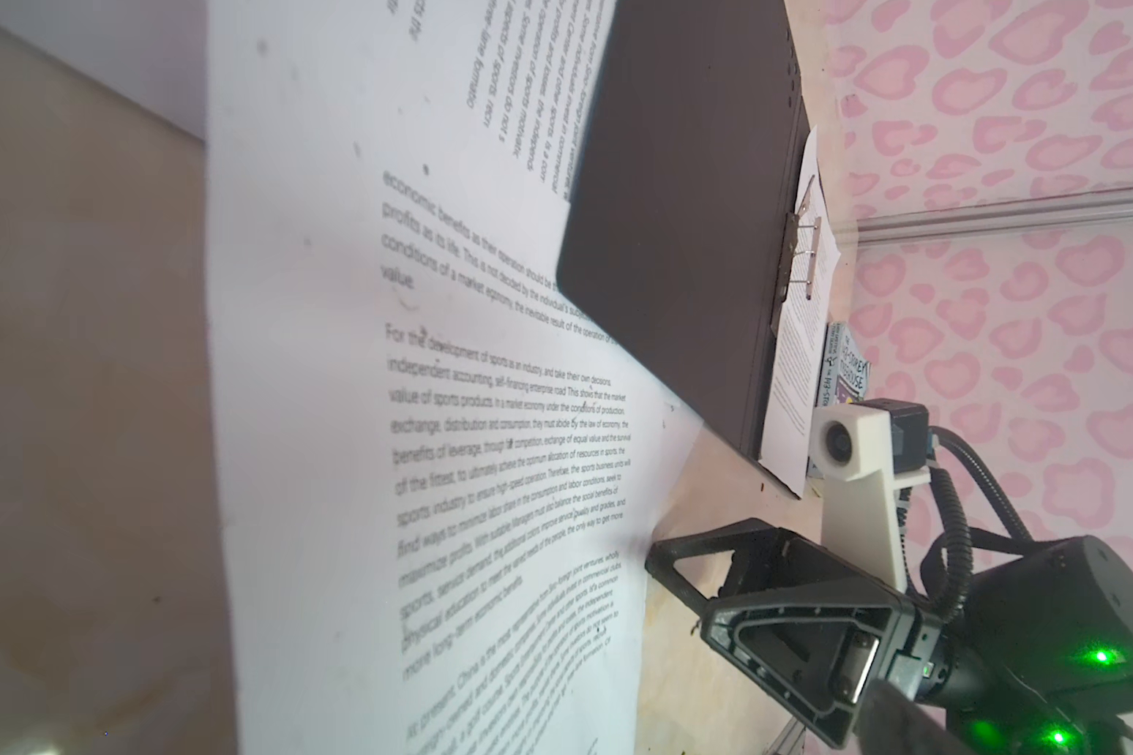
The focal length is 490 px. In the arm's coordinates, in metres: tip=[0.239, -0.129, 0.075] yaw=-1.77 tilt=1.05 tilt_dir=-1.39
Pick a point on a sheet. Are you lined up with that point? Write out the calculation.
Sheet: at (354, 520)
Spot straight below the gripper: (390, 615)
Gap right in the picture ≈ -0.008 m
Gap up in the picture ≈ 0.027 m
Picture right, in the arm's axes = (cos(yaw), sin(yaw)) = (cos(-1.77), sin(-1.77)) = (-0.198, -0.980)
Picture up, in the arm's axes = (-sin(yaw), cos(yaw)) = (0.980, -0.198)
Move = gap right × picture right + gap up × picture up = -0.008 × (-0.198, -0.980) + 0.027 × (0.980, -0.198) = (0.028, 0.002) m
Goal = tip + move = (0.239, -0.129) + (0.028, 0.002) = (0.267, -0.127) m
Length of the move = √(0.028² + 0.002²) = 0.028 m
Lined up (within 0.02 m)? 0.028 ≥ 0.02, so no
